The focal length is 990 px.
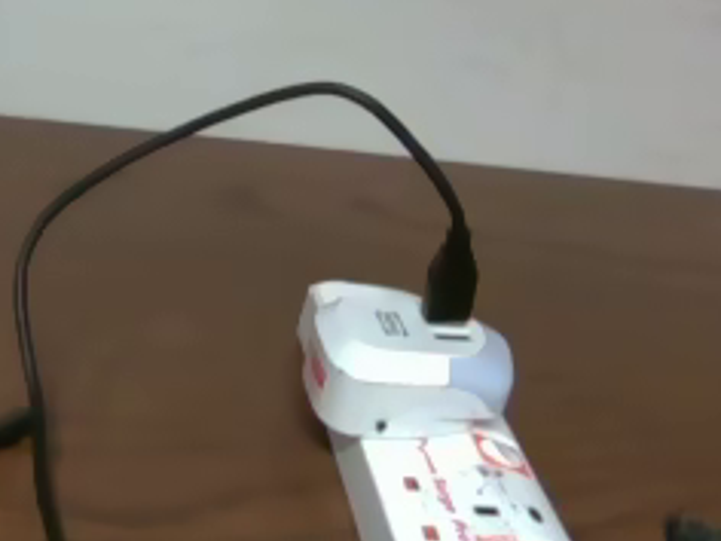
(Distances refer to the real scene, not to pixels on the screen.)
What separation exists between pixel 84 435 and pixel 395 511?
11.5 centimetres

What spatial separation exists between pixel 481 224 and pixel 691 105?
0.183m

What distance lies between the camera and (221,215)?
0.529 m

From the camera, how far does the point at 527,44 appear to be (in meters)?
0.647

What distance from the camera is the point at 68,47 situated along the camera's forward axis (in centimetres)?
57.5

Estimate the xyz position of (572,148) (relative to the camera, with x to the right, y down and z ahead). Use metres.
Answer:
(0.132, -0.080, 0.693)

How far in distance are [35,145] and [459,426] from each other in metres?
0.320

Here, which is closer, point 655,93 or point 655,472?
point 655,472

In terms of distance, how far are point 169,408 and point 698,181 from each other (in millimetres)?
466

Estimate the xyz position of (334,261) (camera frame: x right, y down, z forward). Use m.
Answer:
(-0.015, -0.005, 0.510)

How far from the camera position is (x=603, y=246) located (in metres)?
0.612

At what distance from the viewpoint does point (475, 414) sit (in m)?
0.371

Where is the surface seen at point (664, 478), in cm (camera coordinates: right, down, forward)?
(11.5, 8.2, 42.9)

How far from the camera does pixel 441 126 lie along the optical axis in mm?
663

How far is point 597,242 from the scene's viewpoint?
61.0 centimetres

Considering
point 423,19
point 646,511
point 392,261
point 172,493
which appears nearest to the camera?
point 172,493

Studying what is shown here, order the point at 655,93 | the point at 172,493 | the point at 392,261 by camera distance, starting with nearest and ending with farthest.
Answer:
the point at 172,493
the point at 392,261
the point at 655,93

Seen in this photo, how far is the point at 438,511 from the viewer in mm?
337

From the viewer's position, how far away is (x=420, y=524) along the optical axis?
1.090 ft

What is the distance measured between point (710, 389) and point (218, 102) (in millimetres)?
313

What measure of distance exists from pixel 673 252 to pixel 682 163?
117 mm

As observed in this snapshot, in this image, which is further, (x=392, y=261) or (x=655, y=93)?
(x=655, y=93)
